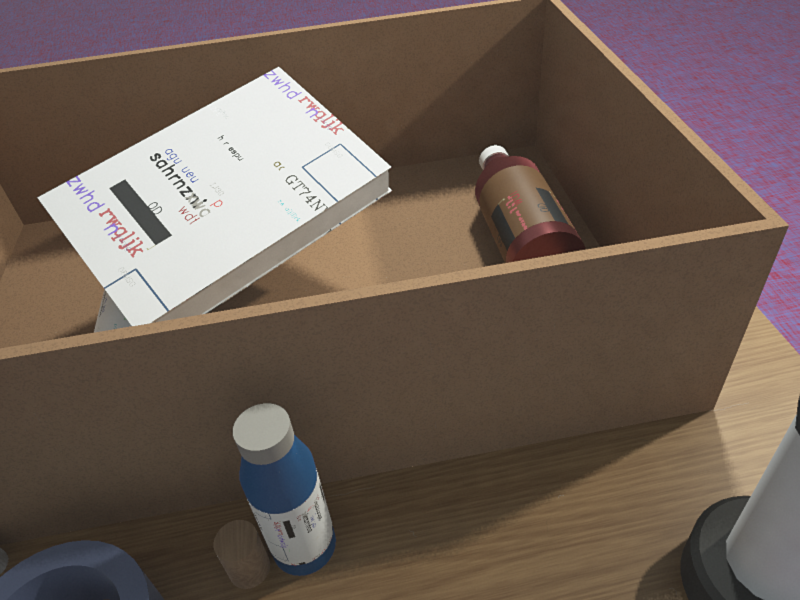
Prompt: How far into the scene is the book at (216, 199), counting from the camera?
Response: 20.7in

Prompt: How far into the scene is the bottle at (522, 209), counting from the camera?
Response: 22.6in

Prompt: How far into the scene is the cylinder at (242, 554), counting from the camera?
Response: 15.5in

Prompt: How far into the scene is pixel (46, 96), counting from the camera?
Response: 25.2in

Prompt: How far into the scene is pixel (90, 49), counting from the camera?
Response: 118.8in

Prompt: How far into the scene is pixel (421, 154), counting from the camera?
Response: 29.7in

